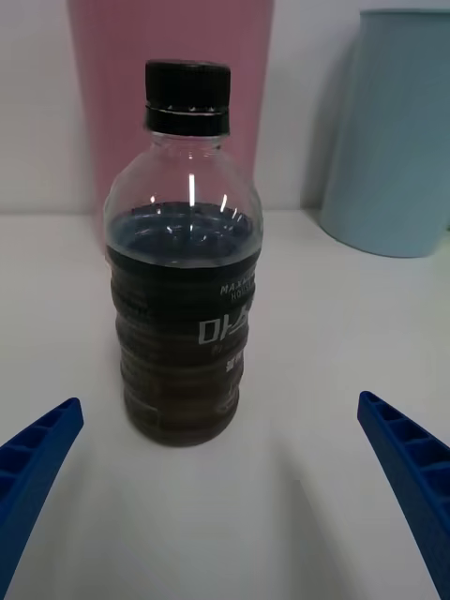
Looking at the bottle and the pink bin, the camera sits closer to the bottle.
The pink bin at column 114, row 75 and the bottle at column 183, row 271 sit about 19 cm from each other.
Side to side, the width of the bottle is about 6 cm.
